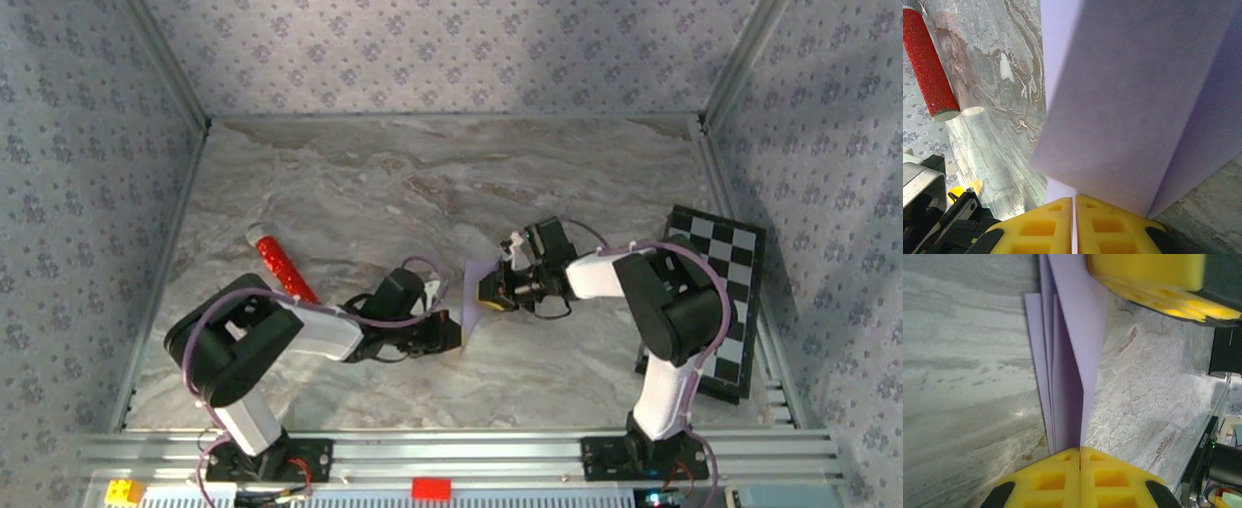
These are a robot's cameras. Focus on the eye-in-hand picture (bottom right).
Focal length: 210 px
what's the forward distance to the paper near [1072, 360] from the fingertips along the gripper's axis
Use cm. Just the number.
1.4
